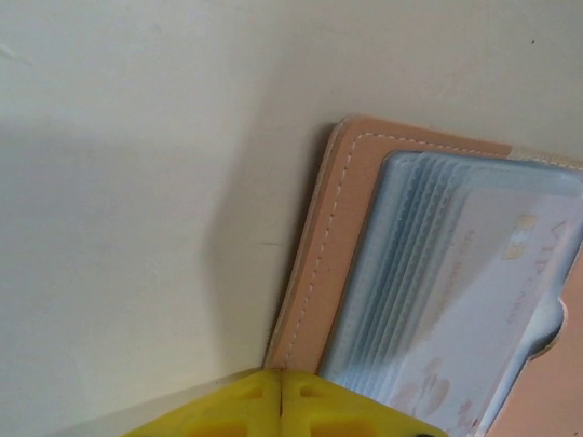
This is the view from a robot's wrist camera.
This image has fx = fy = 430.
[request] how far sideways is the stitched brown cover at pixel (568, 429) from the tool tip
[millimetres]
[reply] 106 millimeters to the right.
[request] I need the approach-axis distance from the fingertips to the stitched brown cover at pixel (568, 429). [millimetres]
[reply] 39 millimeters.
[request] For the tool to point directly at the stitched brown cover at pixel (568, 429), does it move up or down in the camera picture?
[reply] Down.
